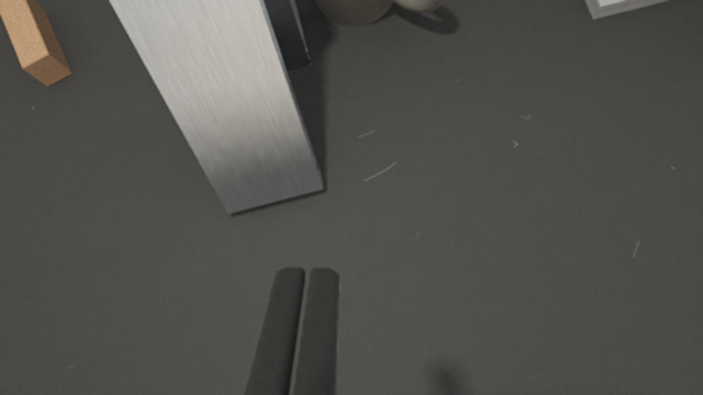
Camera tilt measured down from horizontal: 73°
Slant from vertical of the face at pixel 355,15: 8°
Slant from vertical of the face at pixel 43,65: 1°
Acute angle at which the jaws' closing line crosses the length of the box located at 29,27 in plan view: 60°
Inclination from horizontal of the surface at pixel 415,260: 0°
